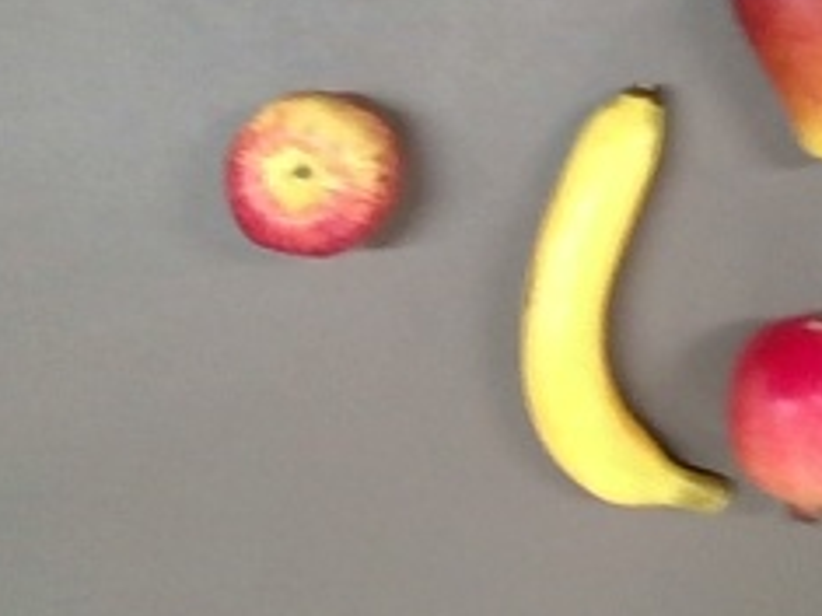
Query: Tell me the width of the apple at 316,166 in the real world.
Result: Approximately 7.4 centimeters
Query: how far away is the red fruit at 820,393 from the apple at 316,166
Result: Approximately 22.7 centimeters
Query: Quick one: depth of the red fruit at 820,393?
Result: Approximately 54.6 centimeters
